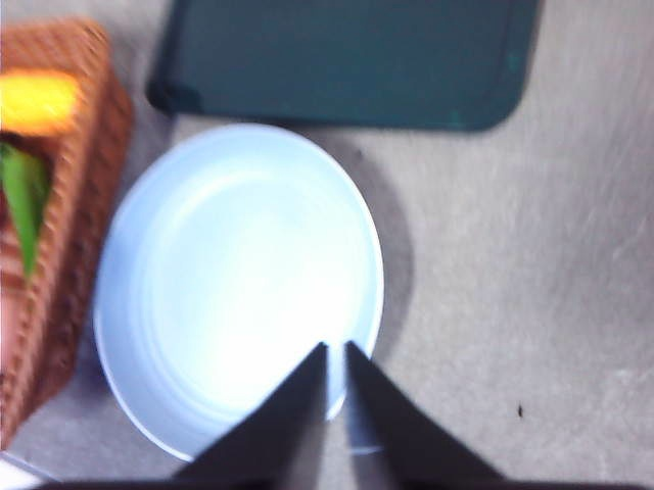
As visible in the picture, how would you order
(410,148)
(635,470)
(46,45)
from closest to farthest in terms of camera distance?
(635,470) < (410,148) < (46,45)

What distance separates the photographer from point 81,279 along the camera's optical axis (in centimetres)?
32.7

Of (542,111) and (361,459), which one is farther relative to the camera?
(542,111)

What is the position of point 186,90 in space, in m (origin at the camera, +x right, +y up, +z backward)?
(-0.108, 0.112, -0.337)

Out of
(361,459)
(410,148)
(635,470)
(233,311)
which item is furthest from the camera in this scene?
(233,311)

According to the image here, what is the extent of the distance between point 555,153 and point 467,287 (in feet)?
0.268

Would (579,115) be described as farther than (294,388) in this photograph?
Yes

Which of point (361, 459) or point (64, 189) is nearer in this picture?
point (361, 459)

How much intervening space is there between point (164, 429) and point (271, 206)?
0.150m

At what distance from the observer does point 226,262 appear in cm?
30.4

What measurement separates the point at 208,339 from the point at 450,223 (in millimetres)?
169

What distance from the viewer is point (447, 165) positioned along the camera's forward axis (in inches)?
10.16

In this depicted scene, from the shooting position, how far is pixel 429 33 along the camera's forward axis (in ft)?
0.890

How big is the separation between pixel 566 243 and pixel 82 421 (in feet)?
1.100

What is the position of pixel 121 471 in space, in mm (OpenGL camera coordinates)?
(-143, -152, -309)

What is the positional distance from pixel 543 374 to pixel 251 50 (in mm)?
268

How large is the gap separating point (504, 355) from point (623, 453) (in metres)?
0.063

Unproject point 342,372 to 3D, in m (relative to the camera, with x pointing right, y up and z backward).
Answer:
(0.002, -0.031, -0.111)

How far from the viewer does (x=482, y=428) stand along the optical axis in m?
0.229

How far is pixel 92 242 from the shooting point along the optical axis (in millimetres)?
337

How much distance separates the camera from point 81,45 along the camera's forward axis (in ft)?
1.043

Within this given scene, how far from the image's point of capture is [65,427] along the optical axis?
13.18 inches

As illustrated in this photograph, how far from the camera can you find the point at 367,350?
242 millimetres
